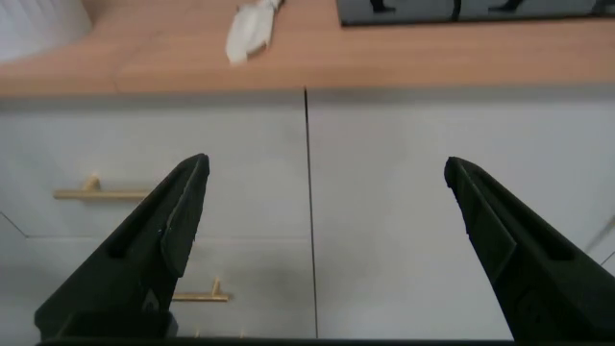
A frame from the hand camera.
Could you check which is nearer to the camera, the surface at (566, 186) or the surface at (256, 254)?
The surface at (566, 186)
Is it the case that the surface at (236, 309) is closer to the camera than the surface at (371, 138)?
Nope
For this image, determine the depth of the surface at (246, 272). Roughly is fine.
56 cm
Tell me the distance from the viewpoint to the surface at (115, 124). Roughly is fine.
32 cm
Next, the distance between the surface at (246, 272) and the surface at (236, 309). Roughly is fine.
19 cm
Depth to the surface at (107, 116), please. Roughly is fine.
32 cm
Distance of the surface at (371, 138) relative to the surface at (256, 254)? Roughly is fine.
29 cm
